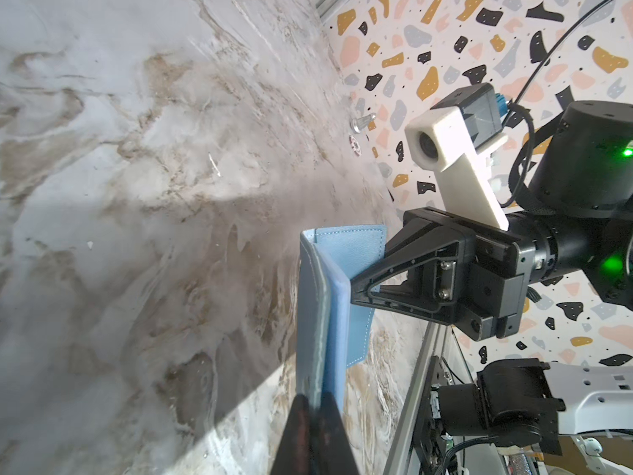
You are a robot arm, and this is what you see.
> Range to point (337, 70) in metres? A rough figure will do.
Approximately 0.63 meters.
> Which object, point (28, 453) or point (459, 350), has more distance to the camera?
Point (459, 350).
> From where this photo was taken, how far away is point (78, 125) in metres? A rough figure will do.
Approximately 0.15 meters.
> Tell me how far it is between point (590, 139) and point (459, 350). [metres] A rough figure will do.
Approximately 0.62 meters.
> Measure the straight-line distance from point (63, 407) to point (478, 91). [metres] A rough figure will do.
Approximately 0.25 meters.
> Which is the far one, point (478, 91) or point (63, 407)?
Point (478, 91).
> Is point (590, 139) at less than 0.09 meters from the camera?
No.
